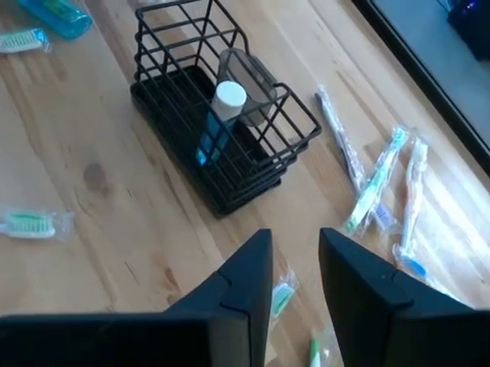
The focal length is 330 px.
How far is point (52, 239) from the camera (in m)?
0.249
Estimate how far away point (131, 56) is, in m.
0.345
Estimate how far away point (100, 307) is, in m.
0.241
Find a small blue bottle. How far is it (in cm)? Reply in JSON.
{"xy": [229, 100], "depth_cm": 23.7}
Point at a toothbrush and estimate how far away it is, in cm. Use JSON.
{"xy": [22, 225], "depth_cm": 23.7}
